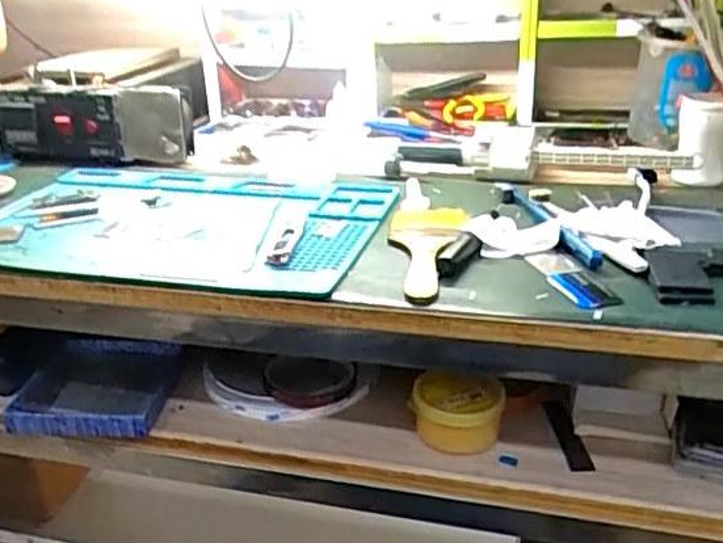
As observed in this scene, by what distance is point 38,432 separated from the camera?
63.6 centimetres

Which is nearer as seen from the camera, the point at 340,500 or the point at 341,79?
the point at 340,500

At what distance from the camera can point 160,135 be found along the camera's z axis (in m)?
0.848

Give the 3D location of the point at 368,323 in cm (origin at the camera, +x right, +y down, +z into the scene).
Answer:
(0.5, 3.7, 52.6)

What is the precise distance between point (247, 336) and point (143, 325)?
85 millimetres

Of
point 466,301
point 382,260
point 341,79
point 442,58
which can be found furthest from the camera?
point 442,58

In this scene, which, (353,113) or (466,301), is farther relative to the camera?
(353,113)

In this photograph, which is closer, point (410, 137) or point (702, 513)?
point (702, 513)

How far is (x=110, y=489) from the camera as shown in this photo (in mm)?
1509

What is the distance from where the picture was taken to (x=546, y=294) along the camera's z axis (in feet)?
1.731

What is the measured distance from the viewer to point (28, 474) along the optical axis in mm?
1294

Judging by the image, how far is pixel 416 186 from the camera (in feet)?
2.402

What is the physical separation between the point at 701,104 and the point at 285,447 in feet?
1.643

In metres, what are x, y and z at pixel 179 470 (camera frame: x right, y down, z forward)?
(-0.160, 0.175, 0.642)

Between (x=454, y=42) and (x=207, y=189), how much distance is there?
40.2 centimetres

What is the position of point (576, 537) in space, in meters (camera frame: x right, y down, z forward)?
(0.168, 0.207, 0.571)

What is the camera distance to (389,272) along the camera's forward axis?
582 mm

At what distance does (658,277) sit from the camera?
535mm

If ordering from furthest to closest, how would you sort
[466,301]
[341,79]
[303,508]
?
[303,508] → [341,79] → [466,301]

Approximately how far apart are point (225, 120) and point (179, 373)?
15.77 inches

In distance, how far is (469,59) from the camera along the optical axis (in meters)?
0.959

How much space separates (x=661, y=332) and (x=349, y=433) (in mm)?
275

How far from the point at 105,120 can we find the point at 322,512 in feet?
2.760
